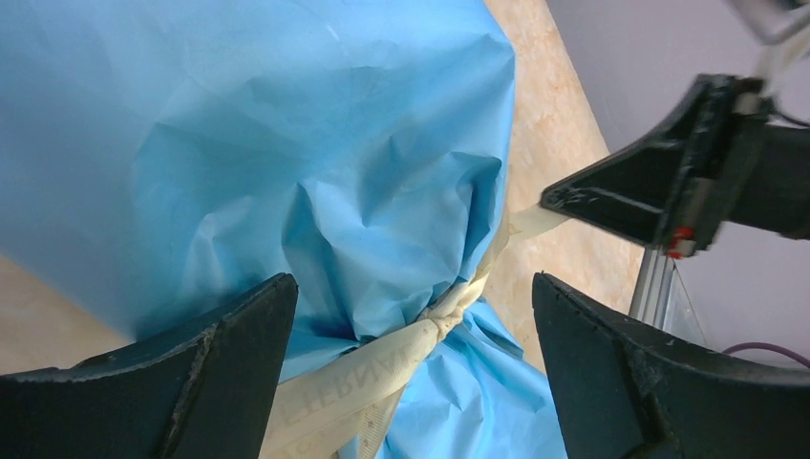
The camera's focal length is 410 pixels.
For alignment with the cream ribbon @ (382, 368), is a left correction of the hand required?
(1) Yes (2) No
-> (1) Yes
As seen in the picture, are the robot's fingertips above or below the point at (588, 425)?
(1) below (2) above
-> (2) above
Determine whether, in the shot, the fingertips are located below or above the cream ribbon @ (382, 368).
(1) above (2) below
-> (1) above
